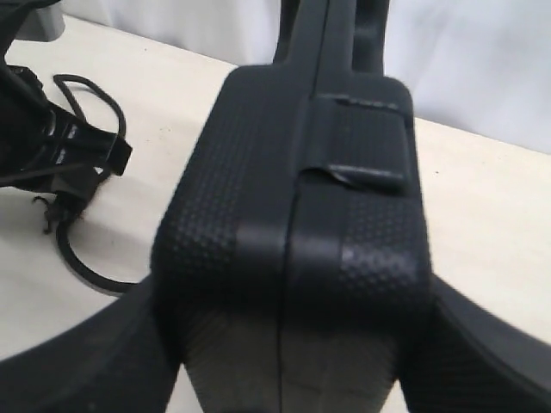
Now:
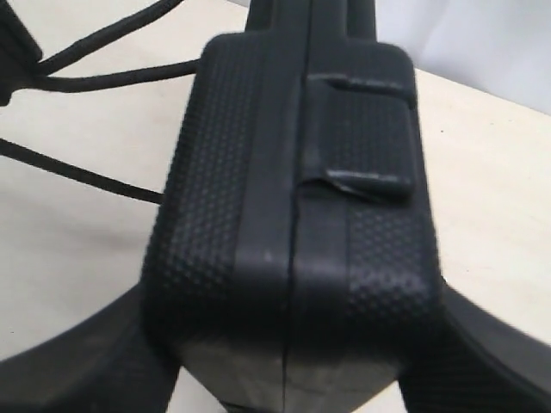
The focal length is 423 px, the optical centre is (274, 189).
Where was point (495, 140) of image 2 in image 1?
[492, 180]
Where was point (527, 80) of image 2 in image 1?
[516, 122]
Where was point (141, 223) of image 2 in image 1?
hidden
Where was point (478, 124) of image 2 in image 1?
[474, 165]
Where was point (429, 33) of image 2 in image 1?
[420, 82]
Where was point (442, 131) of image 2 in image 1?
[437, 172]
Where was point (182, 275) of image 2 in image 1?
on the gripper
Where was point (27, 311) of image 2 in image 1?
hidden
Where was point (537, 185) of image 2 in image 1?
[537, 221]
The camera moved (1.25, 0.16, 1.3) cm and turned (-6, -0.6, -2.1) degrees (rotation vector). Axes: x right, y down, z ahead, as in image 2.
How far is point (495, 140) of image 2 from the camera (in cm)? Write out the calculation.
Same point in image 1: (492, 180)
Lens distortion: small
With the camera's turn undone = (492, 180) rotated by (6, 0.6, 2.1) degrees = (500, 143)
Parallax in x = 500 - 495 = 5 px, too small to triangulate
Depth ≈ 43.2 cm
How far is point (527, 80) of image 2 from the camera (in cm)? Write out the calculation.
Same point in image 1: (516, 122)
Lens distortion: small
With the camera's turn undone = (516, 122) rotated by (6, 0.6, 2.1) degrees = (530, 84)
Parallax in y = 84 - 80 = 4 px, too small to triangulate
Depth ≈ 48.6 cm
